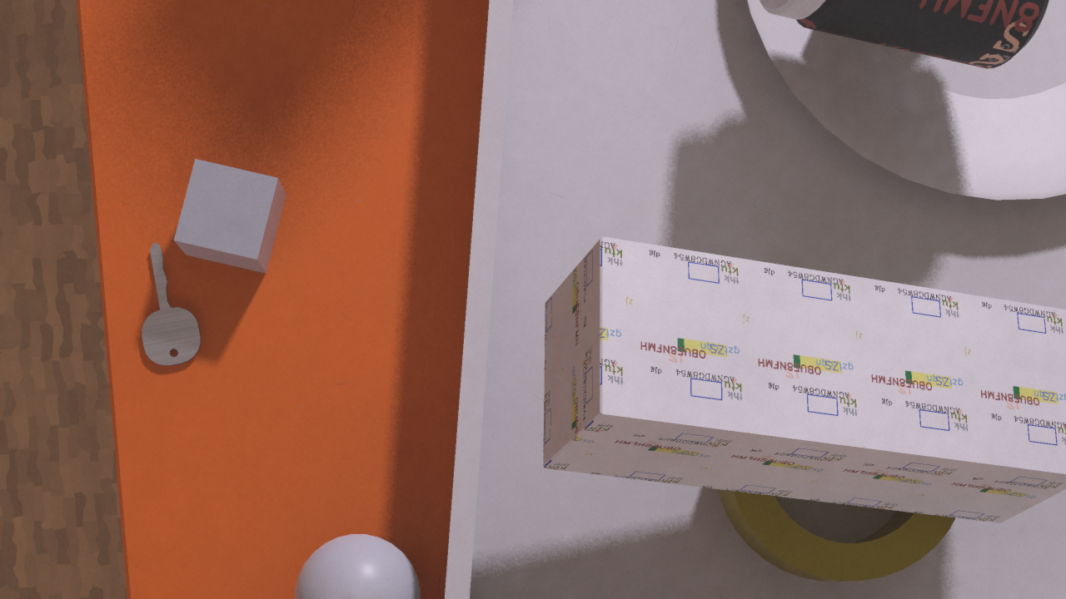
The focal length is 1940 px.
- Tell me the distance between the box at <803, 384> and the cube at <230, 215>.
- about 0.283 metres
- Between the box at <803, 384> and the key at <169, 324>, which is at greater depth?
- the key
- Judging by depth only, is the point at <182, 180> nearer to the viewer than the point at <60, 349>? Return a boolean.
- true
